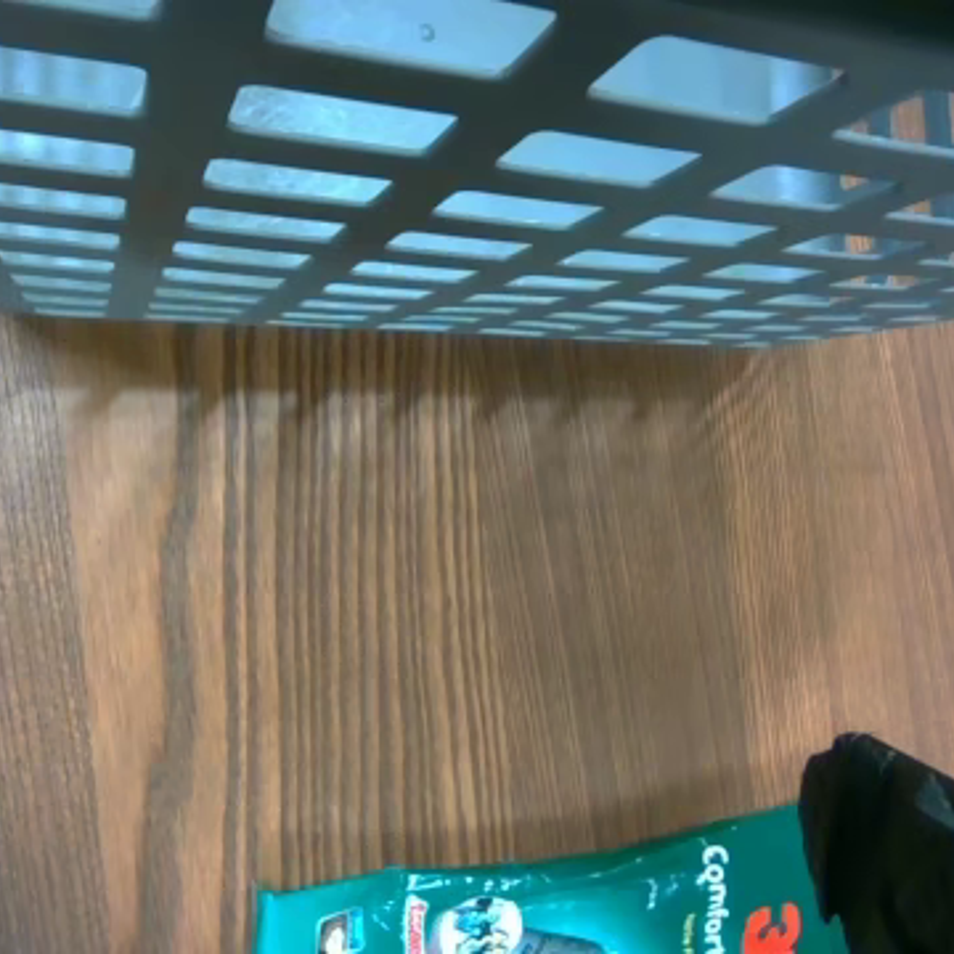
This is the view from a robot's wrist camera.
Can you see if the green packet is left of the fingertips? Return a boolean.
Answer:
false
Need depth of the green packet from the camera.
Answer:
34.4 cm
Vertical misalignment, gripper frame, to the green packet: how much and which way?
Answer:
down: 22.9 cm
